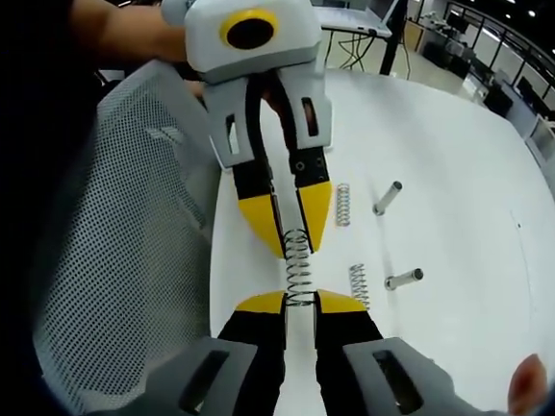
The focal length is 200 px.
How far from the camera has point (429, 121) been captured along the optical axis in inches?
13.07

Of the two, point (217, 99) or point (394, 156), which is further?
point (394, 156)

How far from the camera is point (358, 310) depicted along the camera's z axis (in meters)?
0.079

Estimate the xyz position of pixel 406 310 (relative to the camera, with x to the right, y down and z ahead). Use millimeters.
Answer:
(140, 116, 172)

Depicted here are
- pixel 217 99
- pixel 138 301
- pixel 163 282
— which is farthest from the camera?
pixel 163 282

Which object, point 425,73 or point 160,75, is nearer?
point 160,75

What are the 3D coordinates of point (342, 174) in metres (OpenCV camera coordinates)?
(0.088, -0.046, 0.264)

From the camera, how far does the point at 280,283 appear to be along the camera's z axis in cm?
20.1

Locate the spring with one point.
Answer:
(299,264)

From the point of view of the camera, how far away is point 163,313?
163 mm

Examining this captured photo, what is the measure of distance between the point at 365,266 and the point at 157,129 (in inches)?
11.33

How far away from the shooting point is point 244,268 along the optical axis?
8.28 inches

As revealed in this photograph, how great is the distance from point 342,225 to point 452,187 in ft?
0.730

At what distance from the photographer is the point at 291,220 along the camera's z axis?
23.4 centimetres

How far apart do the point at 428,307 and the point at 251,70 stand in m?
0.287

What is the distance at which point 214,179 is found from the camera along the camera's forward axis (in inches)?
11.64

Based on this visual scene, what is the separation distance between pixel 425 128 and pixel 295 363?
462 millimetres

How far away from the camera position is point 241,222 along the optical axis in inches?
9.32
